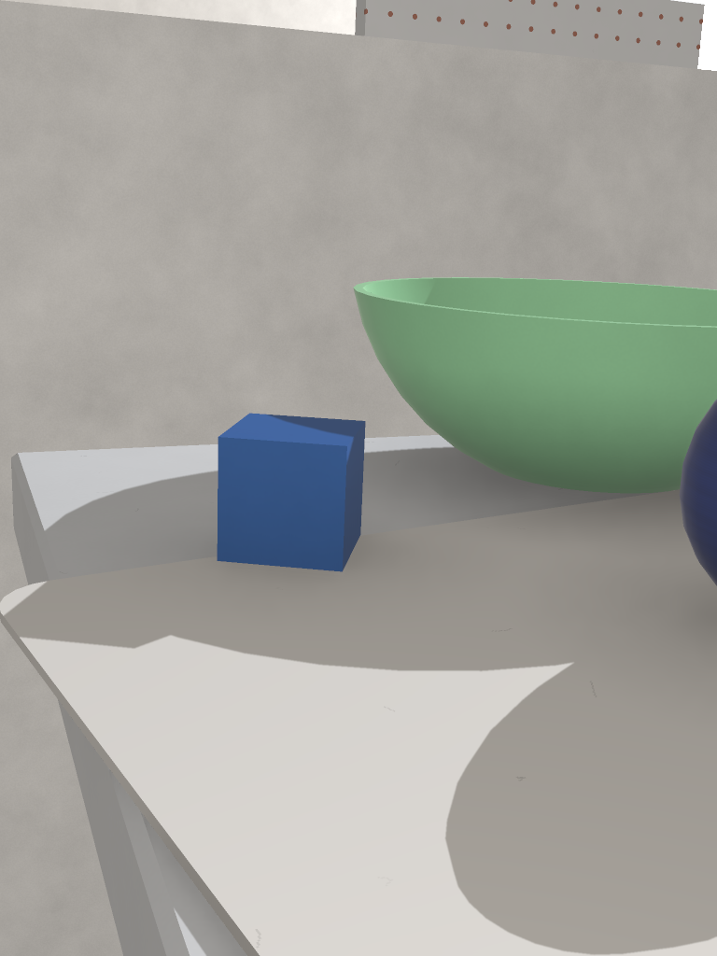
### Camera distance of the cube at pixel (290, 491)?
24.3 centimeters, roughly.

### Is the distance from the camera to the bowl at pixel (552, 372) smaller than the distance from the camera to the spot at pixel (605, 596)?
no

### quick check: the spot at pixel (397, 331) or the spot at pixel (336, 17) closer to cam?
The spot at pixel (397, 331) is the nearer one.

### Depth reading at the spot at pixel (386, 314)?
About 31.1 centimeters.

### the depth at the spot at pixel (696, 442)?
It's roughly 21.6 centimeters from the lens.

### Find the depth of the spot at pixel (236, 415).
The camera is 61.7 centimeters from the spot at pixel (236, 415).

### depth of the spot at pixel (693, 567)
The spot at pixel (693, 567) sits about 25.9 centimeters away.

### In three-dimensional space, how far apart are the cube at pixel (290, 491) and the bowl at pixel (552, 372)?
Around 8.1 centimeters, point to point.

